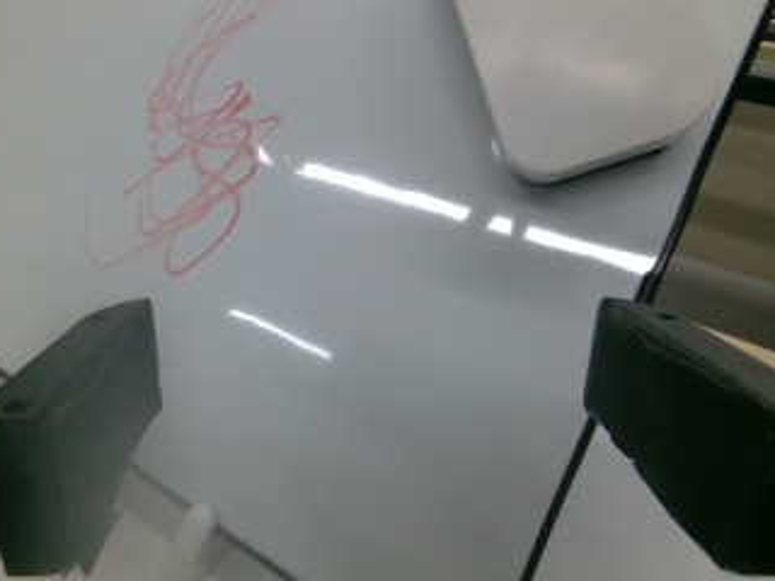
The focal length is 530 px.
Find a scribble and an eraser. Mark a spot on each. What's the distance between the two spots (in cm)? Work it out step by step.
Scribble: at (194, 170), depth ≈ 23.7 cm
Eraser: at (587, 83), depth ≈ 17.0 cm
Difference in the image plane ≈ 14.4 cm
Depth difference = 23.7 - 17.0 = 6.7 cm
Distance = √(difference in the image plane² + depth difference²) = √(14.4² + 6.7²) = 15.9 cm
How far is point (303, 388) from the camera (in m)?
0.198
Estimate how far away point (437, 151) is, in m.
0.197
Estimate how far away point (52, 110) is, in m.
0.279
